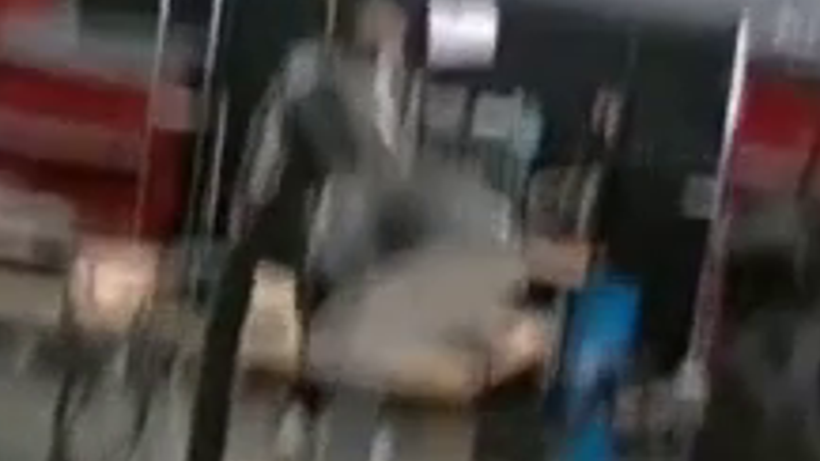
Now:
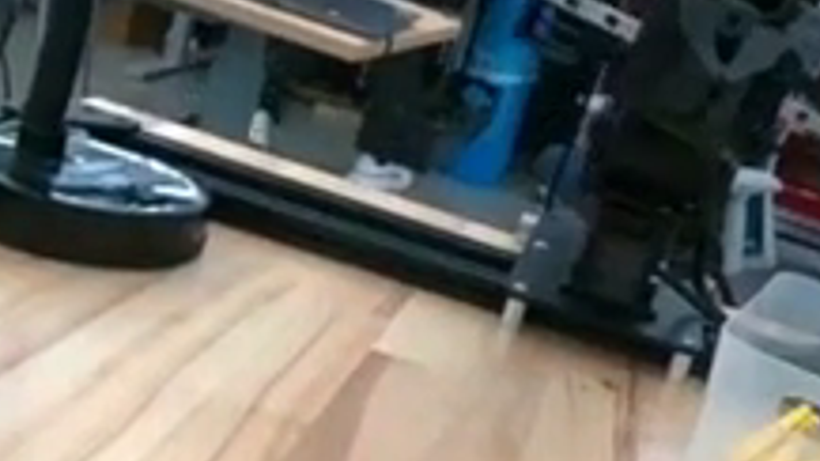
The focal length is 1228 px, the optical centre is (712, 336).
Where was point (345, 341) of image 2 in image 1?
out of view
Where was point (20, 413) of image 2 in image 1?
out of view
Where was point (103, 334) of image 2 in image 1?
out of view
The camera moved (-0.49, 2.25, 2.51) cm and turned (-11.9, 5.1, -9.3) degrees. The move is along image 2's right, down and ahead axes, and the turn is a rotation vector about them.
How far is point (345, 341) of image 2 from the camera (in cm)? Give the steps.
In image 1: out of view, so can't triangulate
Estimated depth ~ 63.3 cm
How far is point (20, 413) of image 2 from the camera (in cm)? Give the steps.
In image 1: out of view, so can't triangulate
Estimated depth ~ 46.4 cm
